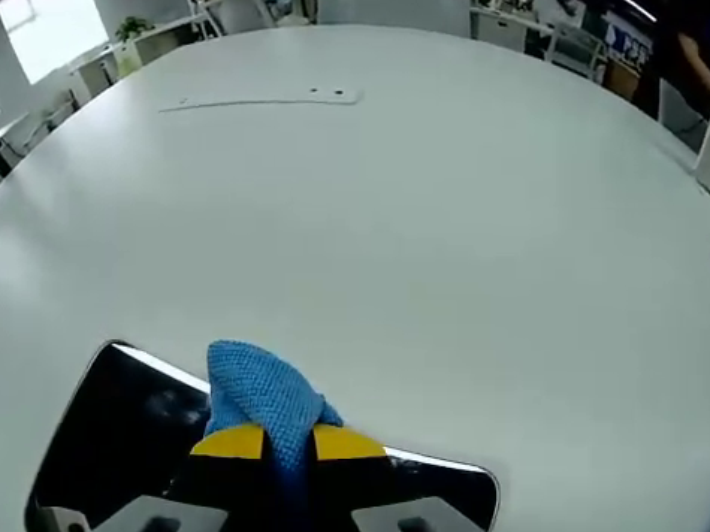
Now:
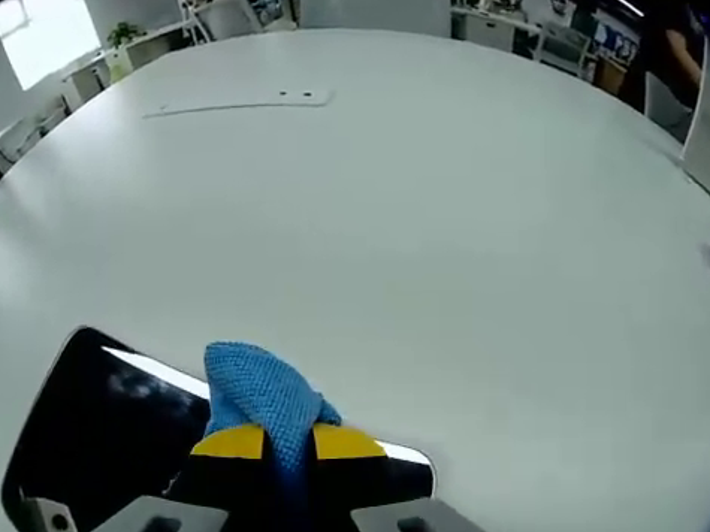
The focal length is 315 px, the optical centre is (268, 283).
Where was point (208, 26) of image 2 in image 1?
[219, 20]
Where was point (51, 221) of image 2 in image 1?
[60, 218]
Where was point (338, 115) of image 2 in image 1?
[357, 114]
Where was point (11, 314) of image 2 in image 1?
[19, 314]
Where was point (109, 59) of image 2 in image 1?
[117, 52]
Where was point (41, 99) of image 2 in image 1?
[48, 93]
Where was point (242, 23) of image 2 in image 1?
[254, 18]
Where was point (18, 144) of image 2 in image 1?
[26, 138]
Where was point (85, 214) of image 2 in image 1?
[96, 211]
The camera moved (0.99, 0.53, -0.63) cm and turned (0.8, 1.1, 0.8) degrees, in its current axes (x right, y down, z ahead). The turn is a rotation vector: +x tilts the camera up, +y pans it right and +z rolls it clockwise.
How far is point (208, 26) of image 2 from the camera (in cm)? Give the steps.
In image 1: (219, 20)
Lens distortion: too large to triangulate
Depth ≈ 139.1 cm
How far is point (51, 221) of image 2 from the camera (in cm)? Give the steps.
In image 1: (60, 218)
Lens distortion: too large to triangulate
Depth ≈ 30.0 cm
